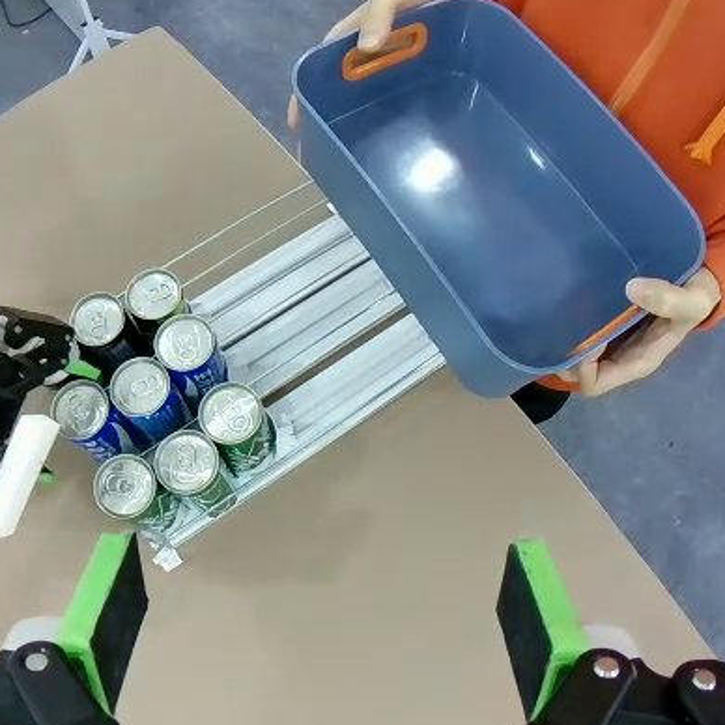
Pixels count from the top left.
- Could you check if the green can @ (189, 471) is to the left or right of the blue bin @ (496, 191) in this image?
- left
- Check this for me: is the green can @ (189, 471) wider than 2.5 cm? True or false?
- true
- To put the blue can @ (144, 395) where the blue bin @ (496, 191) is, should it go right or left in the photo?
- right
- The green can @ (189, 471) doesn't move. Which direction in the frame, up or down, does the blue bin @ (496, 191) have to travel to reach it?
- down
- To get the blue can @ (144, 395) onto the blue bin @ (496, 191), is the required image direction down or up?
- up
